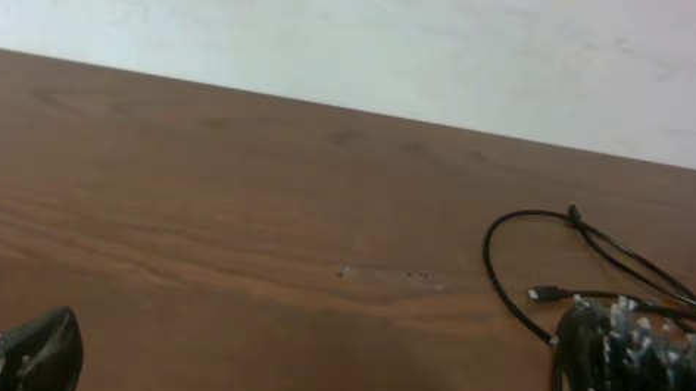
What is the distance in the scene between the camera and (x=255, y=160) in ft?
1.512

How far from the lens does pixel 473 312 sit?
0.349 metres

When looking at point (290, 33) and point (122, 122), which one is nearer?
point (122, 122)

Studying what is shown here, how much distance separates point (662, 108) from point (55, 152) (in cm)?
68.2

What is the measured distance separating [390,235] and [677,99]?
1.441 ft

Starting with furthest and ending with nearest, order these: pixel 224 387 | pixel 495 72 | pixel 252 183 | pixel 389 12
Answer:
pixel 495 72
pixel 389 12
pixel 252 183
pixel 224 387

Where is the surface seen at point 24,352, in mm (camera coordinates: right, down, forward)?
(-53, 26, 75)

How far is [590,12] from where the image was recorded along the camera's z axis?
1.794 feet

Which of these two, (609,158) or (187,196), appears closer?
(187,196)

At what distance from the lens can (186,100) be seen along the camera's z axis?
54.0 centimetres

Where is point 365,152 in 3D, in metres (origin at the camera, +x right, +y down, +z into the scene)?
(0.018, -0.047, 0.519)

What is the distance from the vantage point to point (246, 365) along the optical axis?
275 millimetres

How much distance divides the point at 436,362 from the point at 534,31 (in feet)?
1.372

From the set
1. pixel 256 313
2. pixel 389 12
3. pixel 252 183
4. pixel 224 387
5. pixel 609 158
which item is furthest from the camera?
pixel 609 158

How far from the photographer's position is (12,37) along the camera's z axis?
56.1 cm

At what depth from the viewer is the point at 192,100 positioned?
1.780ft

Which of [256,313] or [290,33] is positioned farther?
[290,33]

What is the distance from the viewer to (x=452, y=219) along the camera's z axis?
442mm

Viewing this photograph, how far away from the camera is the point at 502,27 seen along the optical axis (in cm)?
55.5

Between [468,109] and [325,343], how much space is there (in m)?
0.404

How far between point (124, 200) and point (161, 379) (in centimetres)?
17.1

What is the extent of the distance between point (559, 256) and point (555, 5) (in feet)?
0.961

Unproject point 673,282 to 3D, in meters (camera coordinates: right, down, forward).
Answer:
(0.276, 0.074, 0.428)
